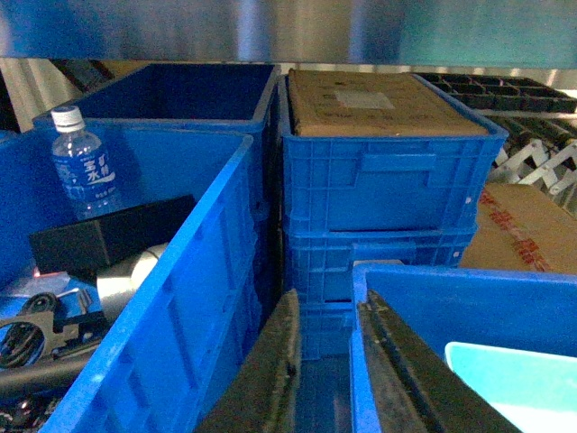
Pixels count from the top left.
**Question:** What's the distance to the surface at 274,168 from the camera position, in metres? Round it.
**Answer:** The surface at 274,168 sits about 0.71 metres away.

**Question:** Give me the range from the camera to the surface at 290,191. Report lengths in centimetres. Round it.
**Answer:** Depth: 55 centimetres.

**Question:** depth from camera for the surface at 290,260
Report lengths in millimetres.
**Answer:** That's 613 millimetres.

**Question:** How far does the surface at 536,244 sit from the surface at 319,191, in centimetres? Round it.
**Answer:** Close to 57 centimetres.

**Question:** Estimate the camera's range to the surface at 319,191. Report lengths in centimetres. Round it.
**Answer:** The surface at 319,191 sits about 54 centimetres away.

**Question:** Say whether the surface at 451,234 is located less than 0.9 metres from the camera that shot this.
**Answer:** Yes

